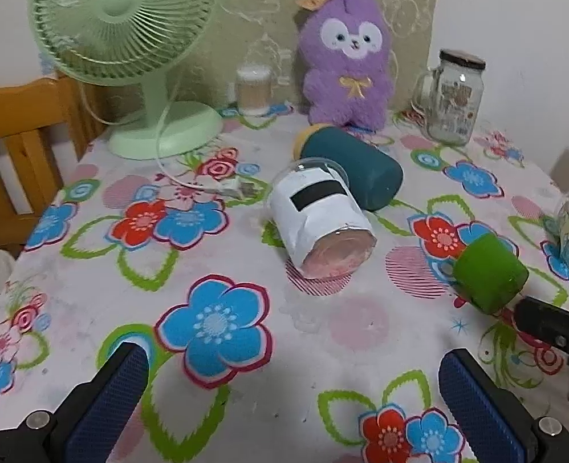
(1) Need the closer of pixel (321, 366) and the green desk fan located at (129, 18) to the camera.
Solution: pixel (321, 366)
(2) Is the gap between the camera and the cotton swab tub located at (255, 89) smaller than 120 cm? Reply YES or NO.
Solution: YES
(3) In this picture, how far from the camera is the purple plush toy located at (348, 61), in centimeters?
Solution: 44.9 cm, roughly.
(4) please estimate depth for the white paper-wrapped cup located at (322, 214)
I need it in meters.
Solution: It's roughly 0.244 m from the lens.
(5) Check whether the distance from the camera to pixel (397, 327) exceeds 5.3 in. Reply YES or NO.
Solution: YES
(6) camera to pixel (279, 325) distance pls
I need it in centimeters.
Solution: I'd estimate 24.6 cm.
